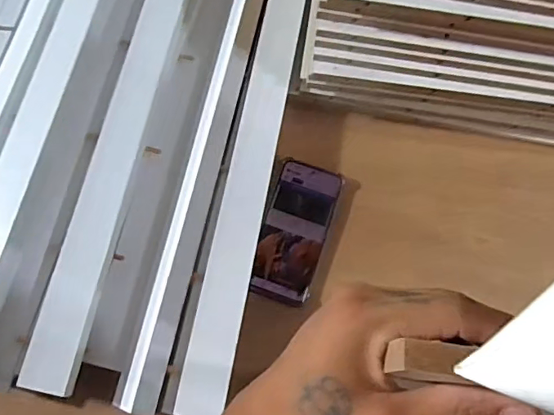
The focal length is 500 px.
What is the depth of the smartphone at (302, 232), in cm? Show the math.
Opposite edges: (315, 166), (272, 298)
Physical span parallel to the image plane ≈ 16.0 cm
Apparent span = √((315 - 272)² + (298 - 166)²) = 139 px
Depth = focal length · physical span / apparent span = 500 · 16.0 / 139 = 57.6 cm
